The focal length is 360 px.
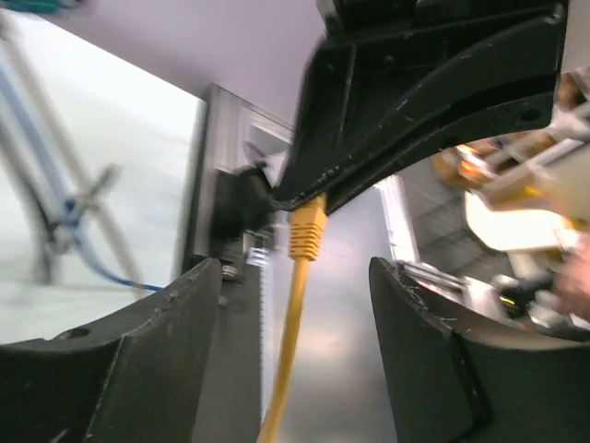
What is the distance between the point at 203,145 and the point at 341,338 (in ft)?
1.42

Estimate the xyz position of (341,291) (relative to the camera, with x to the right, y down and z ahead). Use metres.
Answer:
(0.086, 0.132, 0.713)

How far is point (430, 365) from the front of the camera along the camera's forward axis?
8.3cm

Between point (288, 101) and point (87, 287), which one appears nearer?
point (87, 287)

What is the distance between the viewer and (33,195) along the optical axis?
17.29 inches

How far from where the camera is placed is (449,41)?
0.484 feet

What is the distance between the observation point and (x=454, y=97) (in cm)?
14.2

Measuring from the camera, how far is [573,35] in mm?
135

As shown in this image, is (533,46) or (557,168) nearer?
(533,46)

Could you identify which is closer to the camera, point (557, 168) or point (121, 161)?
point (121, 161)

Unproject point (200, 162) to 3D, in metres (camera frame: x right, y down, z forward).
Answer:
(-0.171, -0.107, 0.629)

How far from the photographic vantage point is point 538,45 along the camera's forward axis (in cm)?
13.1

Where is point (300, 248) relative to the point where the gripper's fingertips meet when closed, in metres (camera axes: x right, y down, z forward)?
(0.003, -0.007, 0.004)

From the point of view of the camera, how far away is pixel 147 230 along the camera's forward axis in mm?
516

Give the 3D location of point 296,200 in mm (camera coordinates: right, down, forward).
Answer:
(-1, -11, 165)

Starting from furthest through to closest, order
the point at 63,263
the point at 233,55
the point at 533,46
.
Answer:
the point at 233,55 → the point at 63,263 → the point at 533,46

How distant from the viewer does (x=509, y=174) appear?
11.480 ft

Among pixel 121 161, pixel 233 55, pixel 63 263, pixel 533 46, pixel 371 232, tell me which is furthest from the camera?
pixel 371 232

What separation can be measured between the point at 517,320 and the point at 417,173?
89.45 inches

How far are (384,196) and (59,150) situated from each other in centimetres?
74.8

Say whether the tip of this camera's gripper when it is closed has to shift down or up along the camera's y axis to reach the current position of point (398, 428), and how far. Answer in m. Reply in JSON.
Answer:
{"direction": "down", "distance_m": 0.045}

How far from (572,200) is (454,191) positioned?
0.97 meters

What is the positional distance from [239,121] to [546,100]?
0.65 m

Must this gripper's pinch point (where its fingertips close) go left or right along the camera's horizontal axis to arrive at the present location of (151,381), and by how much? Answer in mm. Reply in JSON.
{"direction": "left", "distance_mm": 31}

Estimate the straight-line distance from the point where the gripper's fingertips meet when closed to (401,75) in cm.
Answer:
10.0

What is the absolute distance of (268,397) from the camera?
52.0cm

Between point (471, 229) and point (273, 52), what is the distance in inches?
81.98
